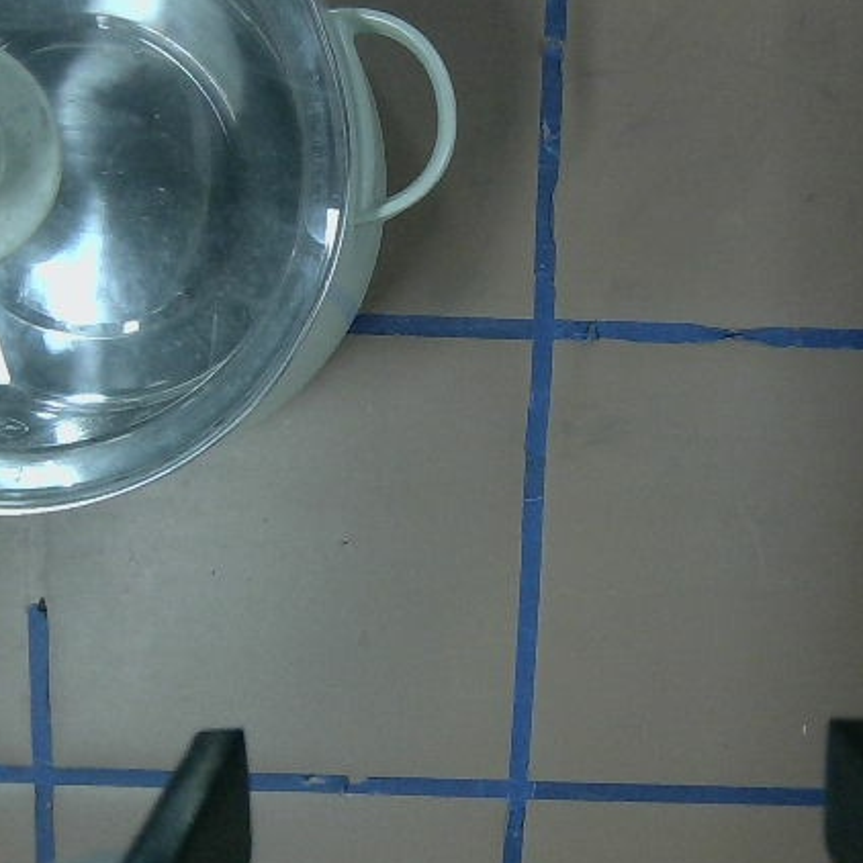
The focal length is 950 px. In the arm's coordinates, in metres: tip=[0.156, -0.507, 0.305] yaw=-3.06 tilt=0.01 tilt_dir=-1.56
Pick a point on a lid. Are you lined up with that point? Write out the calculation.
Lid: at (76, 115)
Spot straight below the gripper: (486, 467)
Gap right in the picture ≈ -0.169 m
Gap up in the picture ≈ 0.161 m
Picture right, in the arm's axes = (cos(yaw), sin(yaw)) = (cos(-3.06), sin(-3.06)) = (-0.997, -0.082)
Picture up, in the arm's axes = (-sin(yaw), cos(yaw)) = (0.082, -0.997)
Move = gap right × picture right + gap up × picture up = -0.169 × (-0.997, -0.082) + 0.161 × (0.082, -0.997) = (0.182, -0.147) m
New position = tip + move = (0.156, -0.507) + (0.182, -0.147) = (0.338, -0.654) m
Length of the move = √(0.182² + (-0.147)²) = 0.234 m
Lined up (within 0.02 m)? 0.234 ≥ 0.02, so no
